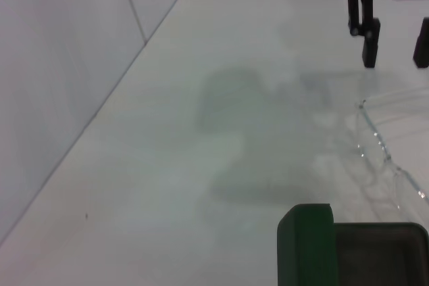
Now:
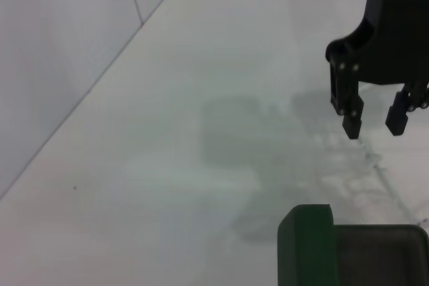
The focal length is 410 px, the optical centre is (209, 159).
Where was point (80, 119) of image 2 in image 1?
[87, 144]
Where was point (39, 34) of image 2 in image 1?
[43, 63]
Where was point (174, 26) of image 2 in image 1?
[177, 42]
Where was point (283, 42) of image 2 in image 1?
[290, 54]
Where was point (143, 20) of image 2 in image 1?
[146, 39]
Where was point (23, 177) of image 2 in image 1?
[34, 207]
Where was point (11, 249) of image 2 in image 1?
[25, 285]
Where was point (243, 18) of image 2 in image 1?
[247, 31]
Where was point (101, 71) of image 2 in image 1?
[106, 93]
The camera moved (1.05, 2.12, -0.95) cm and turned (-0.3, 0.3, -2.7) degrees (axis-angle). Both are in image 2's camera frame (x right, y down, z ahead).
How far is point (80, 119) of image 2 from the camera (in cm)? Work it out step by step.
Match in image 1: (87, 144)
Lens distortion: small
Without the rotation = (87, 144) rotated by (0.3, -0.3, 2.7) degrees = (86, 136)
Parallax in y = 136 - 119 = 17 px
Pixels from centre = 136 - 159 = -23 px
Depth = (focal length * move down - pixels from centre * move ahead) / parallax = (410 * 2.12 - (-23) * (-0.95)) / 17 = (869.2 - 21.85) / 17 = 847.35 / 17 = 49.8 cm
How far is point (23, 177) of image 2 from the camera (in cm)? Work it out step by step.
Match in image 1: (34, 207)
Lens distortion: small
Without the rotation = (34, 207) rotated by (0.3, -0.3, 2.7) degrees = (30, 197)
Parallax in y = 197 - 177 = 20 px
Pixels from centre = 197 - 159 = 38 px
Depth = (focal length * move down - pixels from centre * move ahead) / parallax = (410 * 2.12 - 38 * (-0.95)) / 20 = (869.2 - (-36.1)) / 20 = 905.3 / 20 = 45.3 cm
